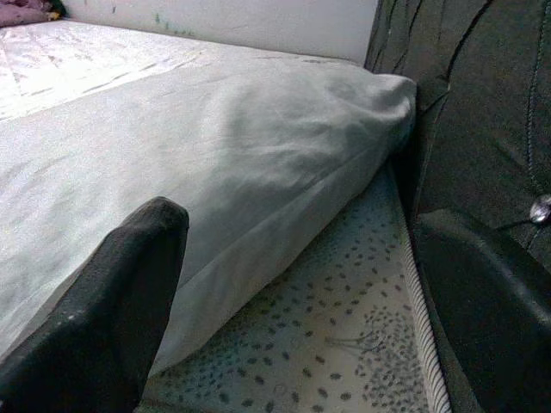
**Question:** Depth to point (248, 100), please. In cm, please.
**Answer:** Around 31.6 cm.

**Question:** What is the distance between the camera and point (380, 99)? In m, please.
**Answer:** Around 0.451 m.

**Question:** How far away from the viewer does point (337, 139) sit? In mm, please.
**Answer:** Around 345 mm.

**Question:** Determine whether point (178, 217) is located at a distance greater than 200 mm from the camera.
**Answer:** No.

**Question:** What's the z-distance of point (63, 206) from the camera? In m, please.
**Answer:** Around 0.201 m.

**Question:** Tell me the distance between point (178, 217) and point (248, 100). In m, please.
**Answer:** Around 0.244 m.

